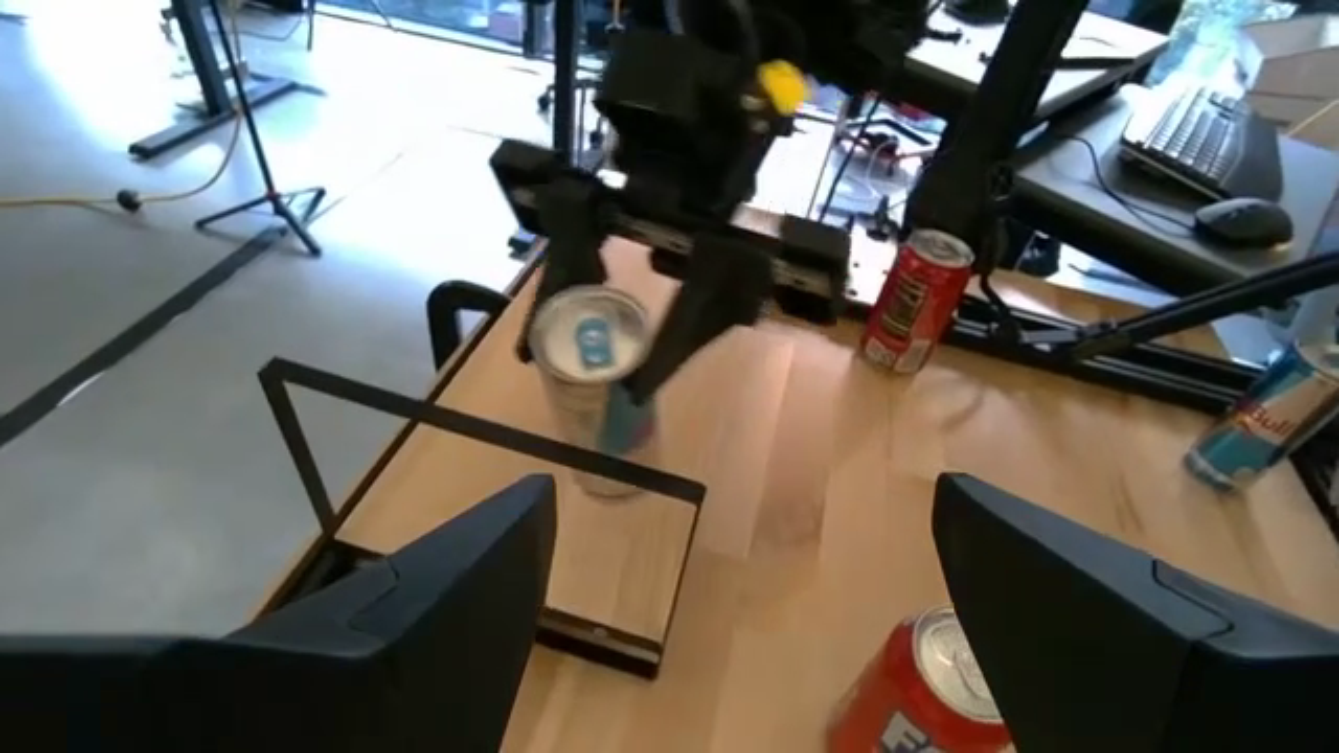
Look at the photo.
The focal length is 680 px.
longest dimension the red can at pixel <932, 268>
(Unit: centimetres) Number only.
12.6
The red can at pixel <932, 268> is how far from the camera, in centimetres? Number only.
56.5
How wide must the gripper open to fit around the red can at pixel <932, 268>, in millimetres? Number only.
63
